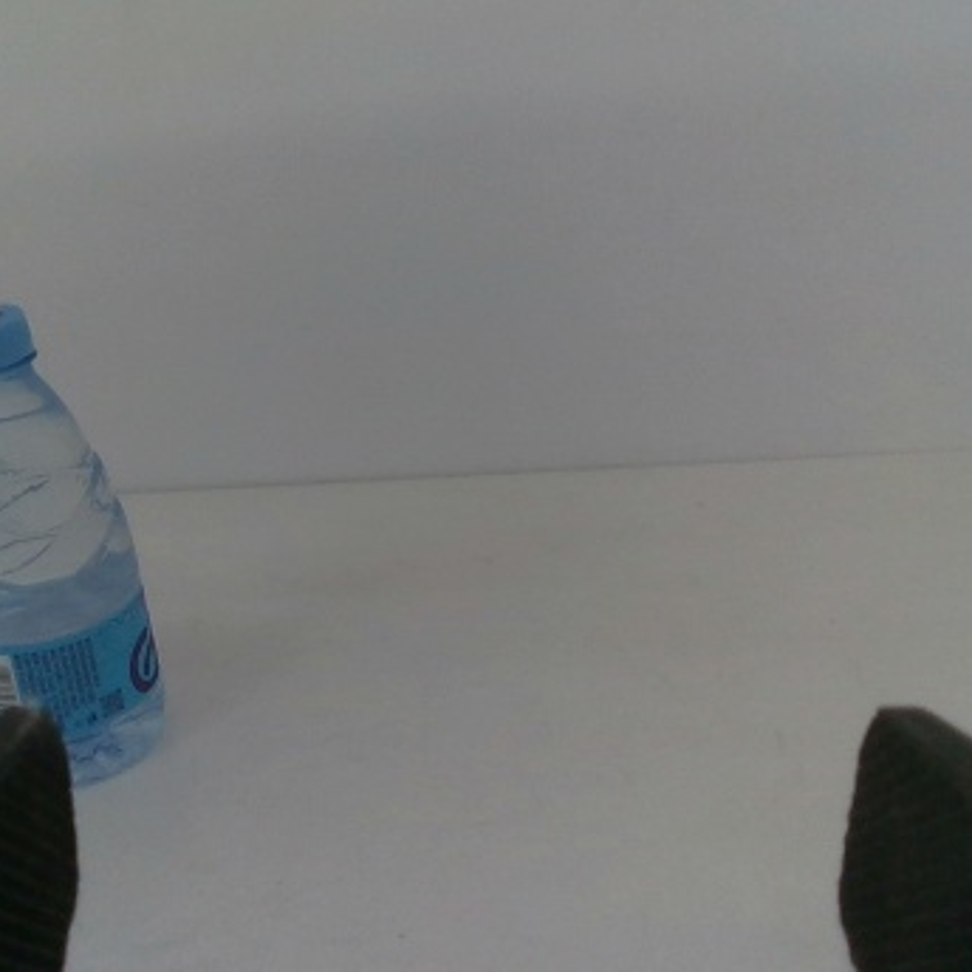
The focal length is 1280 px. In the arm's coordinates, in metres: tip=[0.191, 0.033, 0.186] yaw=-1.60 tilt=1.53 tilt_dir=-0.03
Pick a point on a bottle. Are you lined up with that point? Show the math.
Bottle: at (32, 546)
Spot straight below the gripper: below the picture
Gap right in the picture: about -0.130 m
Gap up in the picture: about 0.266 m
Picture right, in the arm's axes = (cos(yaw), sin(yaw)) = (cos(-1.60), sin(-1.60)) = (-0.029, -1.000)
Picture up, in the arm's axes = (-sin(yaw), cos(yaw)) = (1.000, -0.029)
Move = gap right * picture right + gap up * picture up = -0.130 * (-0.029, -1.000) + 0.266 * (1.000, -0.029) = (0.270, 0.122) m
New position = tip + move = (0.191, 0.033) + (0.270, 0.122) = (0.461, 0.155) m
Length of the move = sqrt(0.270^2 + 0.122^2) = 0.296 m
Lined up (within 0.02 m)? 0.296 >= 0.02, so no
